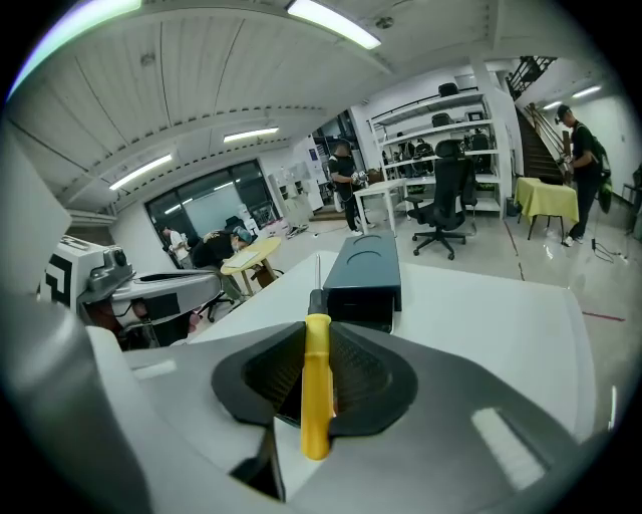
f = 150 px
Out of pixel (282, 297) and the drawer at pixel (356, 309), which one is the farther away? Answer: pixel (282, 297)
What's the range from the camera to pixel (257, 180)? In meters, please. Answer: 4.591 meters
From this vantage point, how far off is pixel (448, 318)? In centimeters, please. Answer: 20.8 centimeters
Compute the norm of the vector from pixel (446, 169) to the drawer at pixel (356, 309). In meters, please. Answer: 1.533 meters
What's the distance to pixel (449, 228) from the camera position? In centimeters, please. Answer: 122.4 centimeters
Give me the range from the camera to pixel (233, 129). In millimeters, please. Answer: 2534 millimeters
